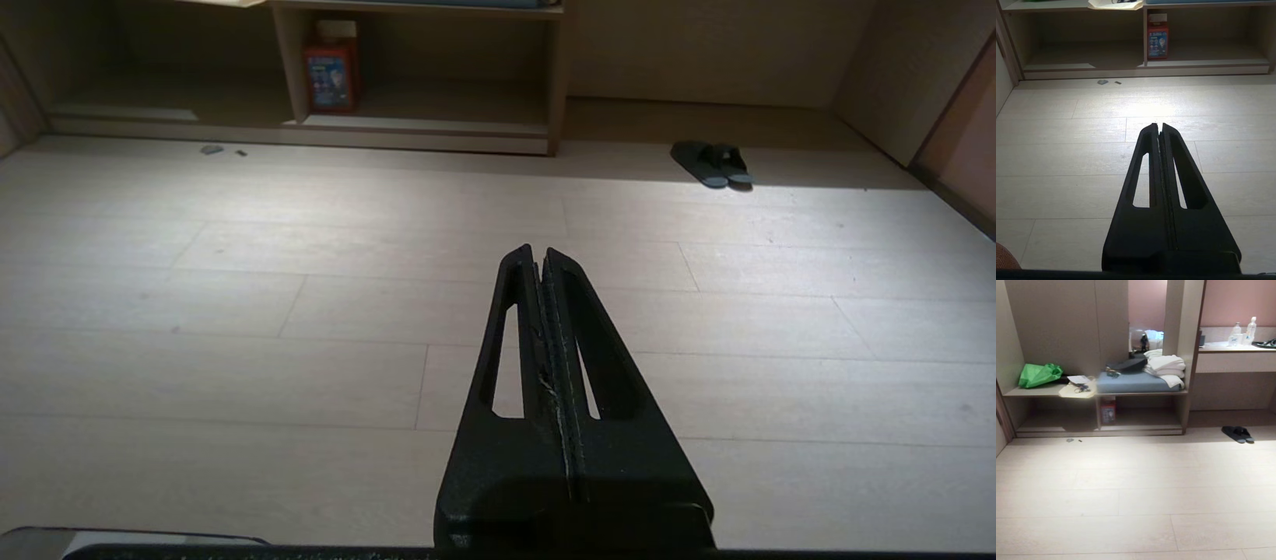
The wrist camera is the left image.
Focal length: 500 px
how wide the slippers seen at [712, 162] is?
=> It measures about 0.22 metres.
Could you estimate how far the slippers seen at [712, 162] is from the camera?
=> Estimated at 1.61 metres.
Camera-to-red box seen at [330, 74] range?
=> Depth: 1.58 metres.
